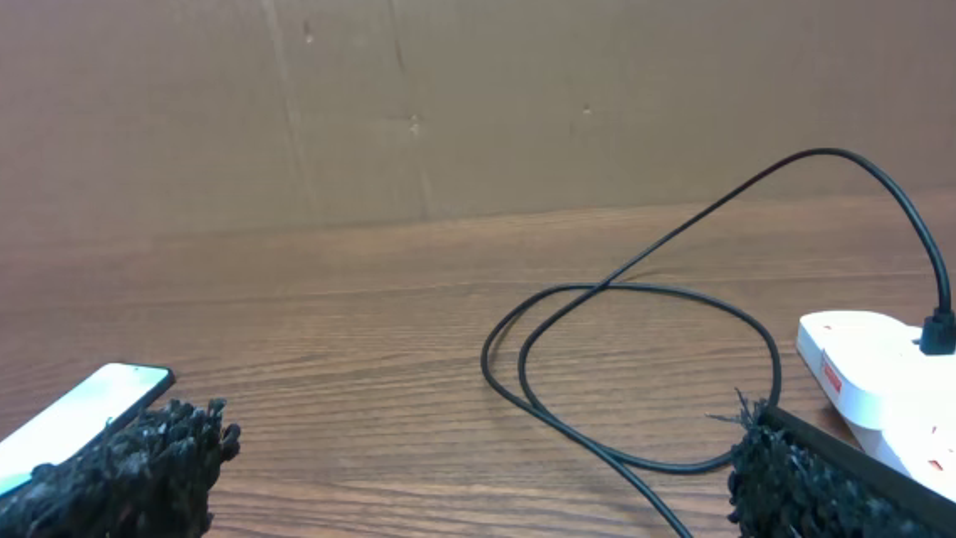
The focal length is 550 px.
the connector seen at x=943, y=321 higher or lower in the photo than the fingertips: higher
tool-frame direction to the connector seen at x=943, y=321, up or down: down
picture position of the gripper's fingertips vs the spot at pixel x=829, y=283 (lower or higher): lower
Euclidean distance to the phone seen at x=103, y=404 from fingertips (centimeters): 42.2
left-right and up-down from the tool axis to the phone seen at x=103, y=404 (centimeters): 28.2 left; 20.8 down
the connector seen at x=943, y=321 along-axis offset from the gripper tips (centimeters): 16.6
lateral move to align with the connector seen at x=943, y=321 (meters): 0.238 right
